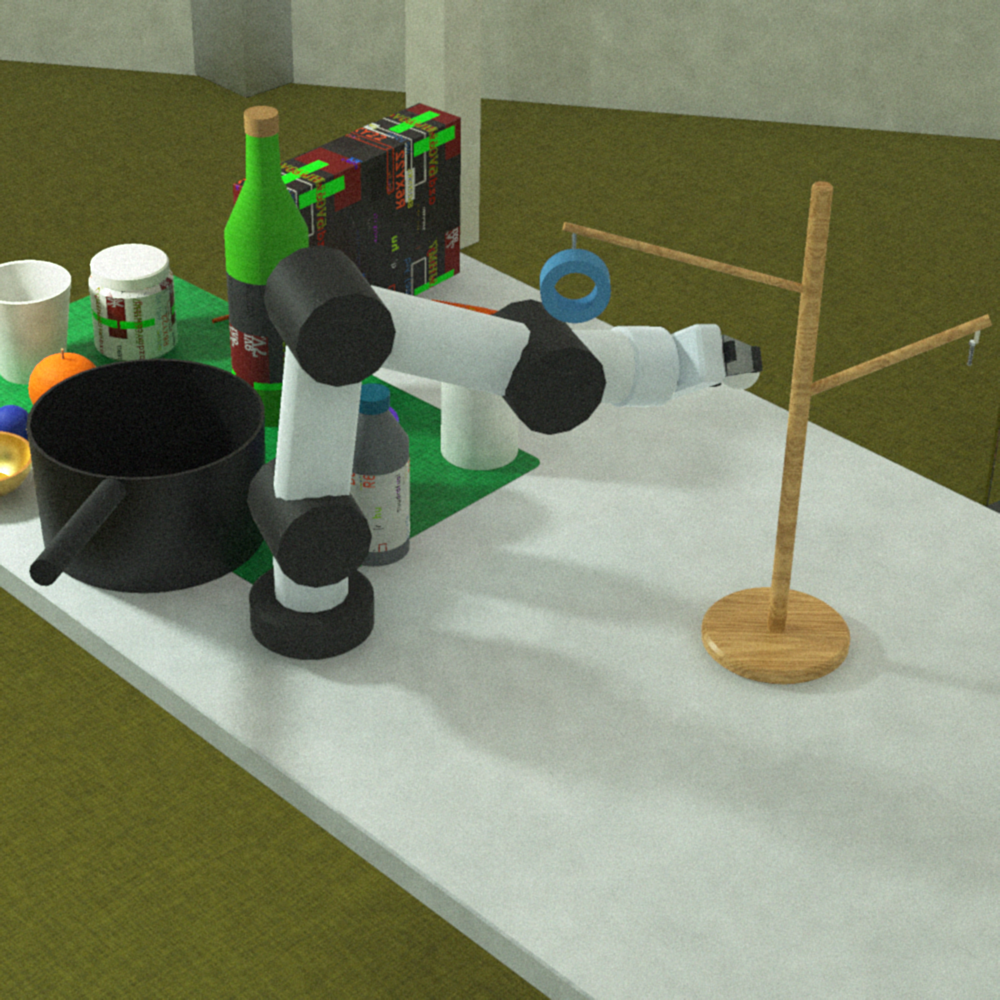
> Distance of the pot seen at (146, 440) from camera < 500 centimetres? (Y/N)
Y
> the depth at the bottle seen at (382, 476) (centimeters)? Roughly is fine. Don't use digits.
one hundred eighty-five centimetres
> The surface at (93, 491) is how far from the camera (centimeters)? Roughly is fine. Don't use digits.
one hundred eighty centimetres
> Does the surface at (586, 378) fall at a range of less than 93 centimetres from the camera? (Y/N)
N
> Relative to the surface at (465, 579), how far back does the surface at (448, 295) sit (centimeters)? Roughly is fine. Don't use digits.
forty-three centimetres
